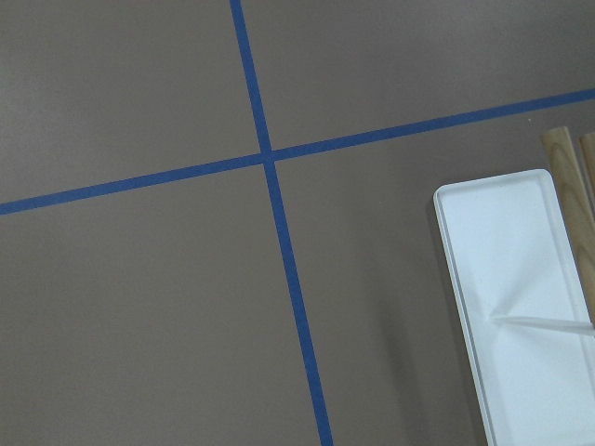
Q1. Tell me the distance from the viewpoint to point x=410, y=383. (Unit: cm) No need to be exact.
A1. 36

Q2. If you measured straight from point x=540, y=168 to point x=373, y=407 with a ruler, what would you get in cm? No need to be exact.
A2. 26

Q3. Find the real distance, not the image one, between point x=495, y=175 and point x=105, y=212. (Unit: cm) No need to be exact.
A3. 35

Q4. Distance of point x=540, y=168 from the lens in cm? No need to be exact.
A4. 39

Q5. What's the depth to point x=495, y=175 in cm? No need to be exact.
A5. 39

Q6. I need to know if point x=346, y=304 is closer than 80 centimeters to the camera.
A6. yes

Q7. distance from camera to point x=105, y=212 in cm? No need to be exact.
A7. 38

Q8. If I'm looking through this camera, how far away is point x=167, y=151 in cm? No need to be exact.
A8. 39

